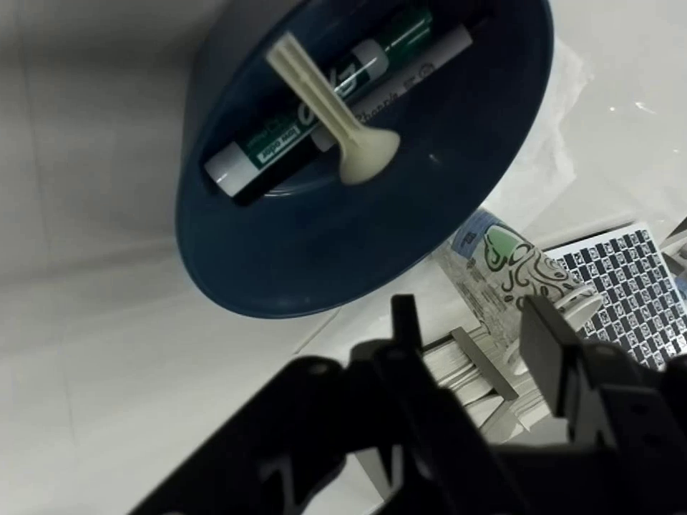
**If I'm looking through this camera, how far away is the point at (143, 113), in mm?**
220 millimeters

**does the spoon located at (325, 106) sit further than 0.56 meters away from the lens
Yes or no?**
no

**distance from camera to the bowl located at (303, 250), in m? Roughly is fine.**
0.29 meters

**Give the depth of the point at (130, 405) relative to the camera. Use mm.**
372 millimeters

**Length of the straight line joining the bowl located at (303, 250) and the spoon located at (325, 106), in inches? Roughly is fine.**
4 inches

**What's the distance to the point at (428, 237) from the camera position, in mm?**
302 millimeters

